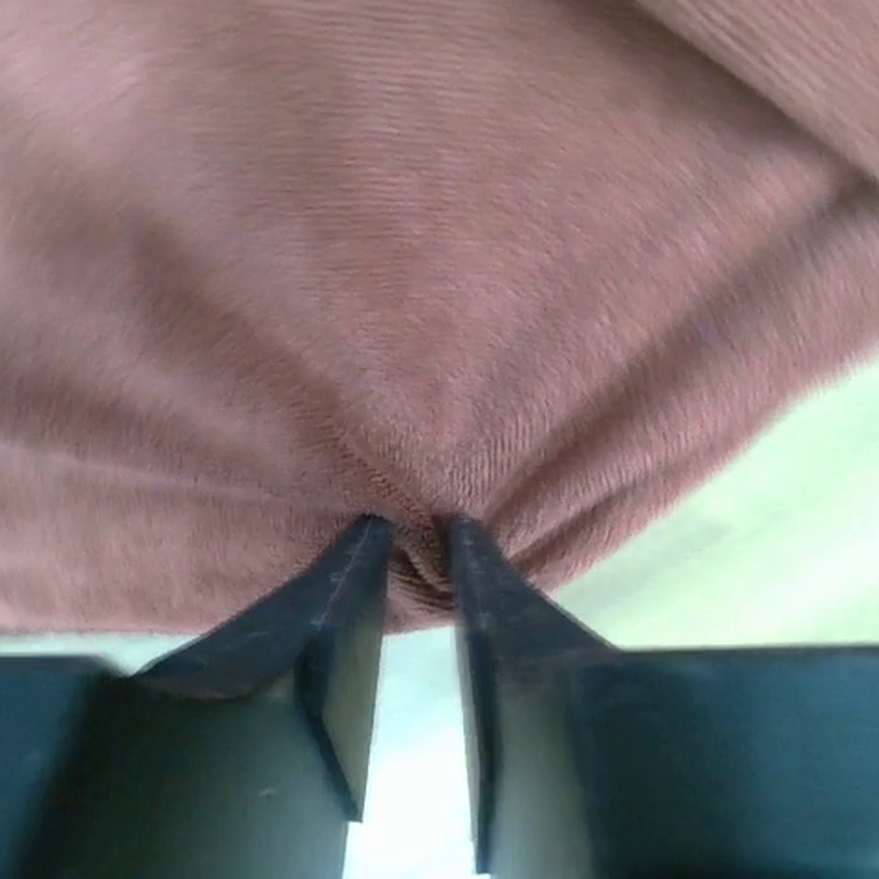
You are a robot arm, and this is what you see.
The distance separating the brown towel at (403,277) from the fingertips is 2.0 in.
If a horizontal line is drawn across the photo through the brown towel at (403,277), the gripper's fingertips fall below it.
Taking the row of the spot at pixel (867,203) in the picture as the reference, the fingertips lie below it.
